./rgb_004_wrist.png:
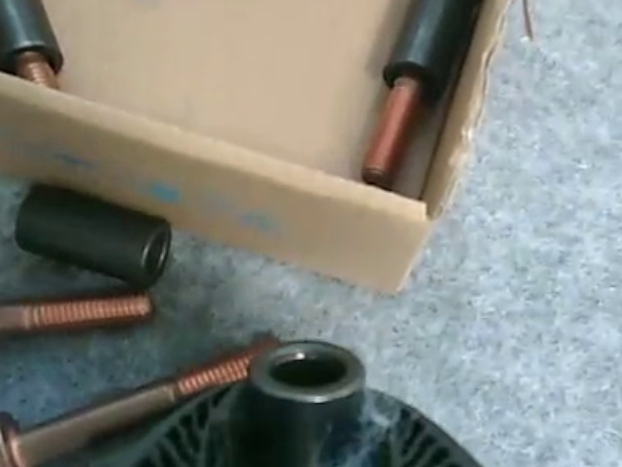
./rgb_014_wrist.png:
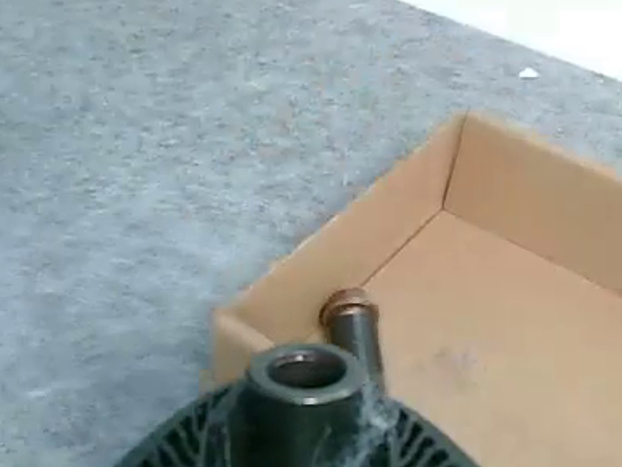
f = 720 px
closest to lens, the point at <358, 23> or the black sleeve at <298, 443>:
black sleeve at <298, 443>
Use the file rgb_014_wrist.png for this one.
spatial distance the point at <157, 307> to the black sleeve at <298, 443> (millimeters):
182
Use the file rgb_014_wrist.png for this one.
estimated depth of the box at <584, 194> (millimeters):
279
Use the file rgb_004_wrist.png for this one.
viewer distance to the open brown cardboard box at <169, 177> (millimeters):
165
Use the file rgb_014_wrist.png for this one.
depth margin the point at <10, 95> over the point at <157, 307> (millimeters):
101
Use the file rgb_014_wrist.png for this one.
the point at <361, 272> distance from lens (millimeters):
284
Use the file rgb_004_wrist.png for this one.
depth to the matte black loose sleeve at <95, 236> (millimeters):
182
